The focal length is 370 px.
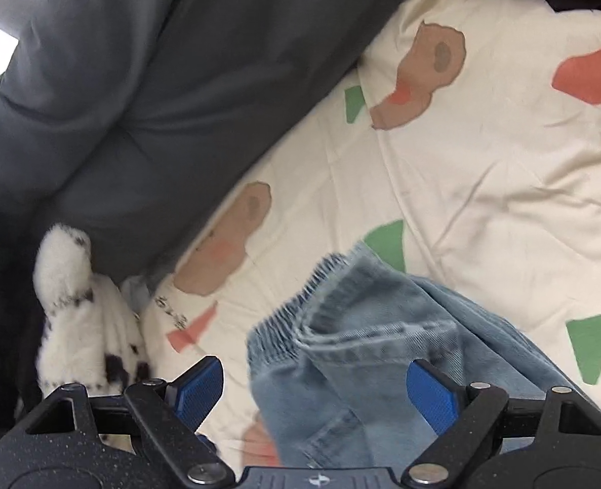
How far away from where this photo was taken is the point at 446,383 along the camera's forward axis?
94 mm

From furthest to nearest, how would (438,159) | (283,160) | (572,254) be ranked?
(283,160), (438,159), (572,254)

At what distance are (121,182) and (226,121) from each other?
0.163 meters

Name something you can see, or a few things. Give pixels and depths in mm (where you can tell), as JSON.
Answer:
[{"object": "duvet", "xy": [147, 83], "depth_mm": 389}, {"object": "sheet", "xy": [528, 175], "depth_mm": 274}, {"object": "trousers", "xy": [375, 363]}]

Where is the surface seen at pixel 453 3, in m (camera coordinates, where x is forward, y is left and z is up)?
(0.318, -0.159, 0.264)

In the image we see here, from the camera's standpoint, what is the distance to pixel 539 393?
8.16 inches

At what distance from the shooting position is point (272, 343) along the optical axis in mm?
323

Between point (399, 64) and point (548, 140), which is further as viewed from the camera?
point (399, 64)

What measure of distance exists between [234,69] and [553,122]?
1.111 ft

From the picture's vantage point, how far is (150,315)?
0.523 metres

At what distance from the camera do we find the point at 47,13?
0.306 metres

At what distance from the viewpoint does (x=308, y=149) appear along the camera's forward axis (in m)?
0.447

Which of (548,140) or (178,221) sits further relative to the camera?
(178,221)

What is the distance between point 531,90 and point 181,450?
361 millimetres

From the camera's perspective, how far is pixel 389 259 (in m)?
0.330

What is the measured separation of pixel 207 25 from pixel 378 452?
1.481 ft

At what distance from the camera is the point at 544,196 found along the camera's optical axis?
10.44 inches

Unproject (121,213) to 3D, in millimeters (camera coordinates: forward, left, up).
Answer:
(474, 247, 46)
